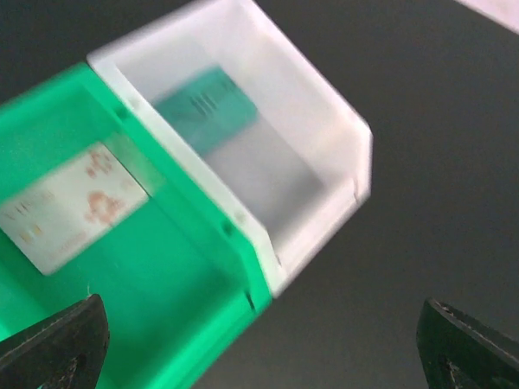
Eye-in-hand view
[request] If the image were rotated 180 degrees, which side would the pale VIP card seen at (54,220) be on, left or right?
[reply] Right.
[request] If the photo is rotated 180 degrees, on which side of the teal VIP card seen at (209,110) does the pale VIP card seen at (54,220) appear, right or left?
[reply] Right.
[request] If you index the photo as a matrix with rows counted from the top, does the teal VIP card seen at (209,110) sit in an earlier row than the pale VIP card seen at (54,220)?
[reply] Yes.
